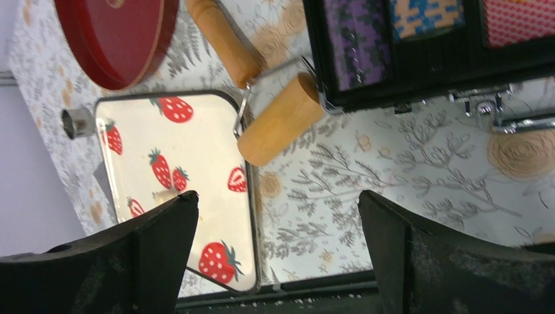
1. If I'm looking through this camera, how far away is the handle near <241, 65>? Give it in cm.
26 cm.
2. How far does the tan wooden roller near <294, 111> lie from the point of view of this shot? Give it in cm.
23 cm.
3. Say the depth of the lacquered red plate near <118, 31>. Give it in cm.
41 cm.
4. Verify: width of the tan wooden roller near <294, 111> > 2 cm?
Yes.
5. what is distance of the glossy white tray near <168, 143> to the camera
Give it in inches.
16 in.
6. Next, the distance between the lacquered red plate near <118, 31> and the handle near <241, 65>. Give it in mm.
267 mm.
